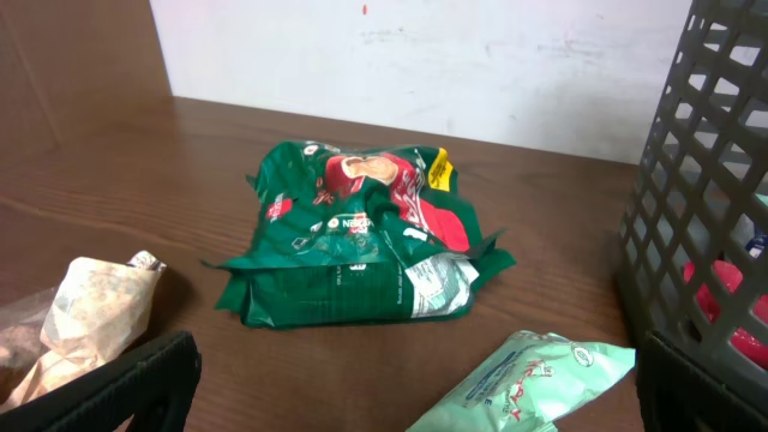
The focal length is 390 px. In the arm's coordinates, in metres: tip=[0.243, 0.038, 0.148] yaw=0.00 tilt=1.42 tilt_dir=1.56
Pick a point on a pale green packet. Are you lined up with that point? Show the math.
Pale green packet: at (545, 373)
Going straight down, the gripper lands: below the picture
Offset right in the picture ≈ 0.095 m
Offset up in the picture ≈ 0.069 m
Picture right, in the arm's axes = (cos(yaw), sin(yaw)) = (cos(0.00), sin(0.00)) = (1.000, 0.000)
Picture up, in the arm's axes = (-sin(yaw), cos(yaw)) = (0.000, 1.000)
Move = offset right × picture right + offset up × picture up = 0.095 × (1.000, 0.000) + 0.069 × (0.000, 1.000) = (0.095, 0.069) m
Target = tip + move = (0.243, 0.038) + (0.095, 0.069) = (0.338, 0.107) m
Distance to move = √(0.095² + 0.069²) = 0.117 m
Lined up (within 0.02 m)? 0.117 ≥ 0.02, so no
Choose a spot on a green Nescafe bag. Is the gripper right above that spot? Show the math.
Green Nescafe bag: at (369, 252)
Going straight down, the gripper lands: below the picture
Offset right in the picture ≈ -0.007 m
Offset up in the picture ≈ 0.153 m
Picture right, in the arm's axes = (cos(yaw), sin(yaw)) = (cos(0.00), sin(0.00)) = (1.000, 0.000)
Picture up, in the arm's axes = (-sin(yaw), cos(yaw)) = (0.000, 1.000)
Move = offset right × picture right + offset up × picture up = -0.007 × (1.000, 0.000) + 0.153 × (0.000, 1.000) = (-0.007, 0.153) m
Target = tip + move = (0.243, 0.038) + (-0.007, 0.153) = (0.236, 0.191) m
Distance to move = √((-0.007)² + 0.153²) = 0.153 m
Lined up (within 0.02 m)? 0.153 ≥ 0.02, so no
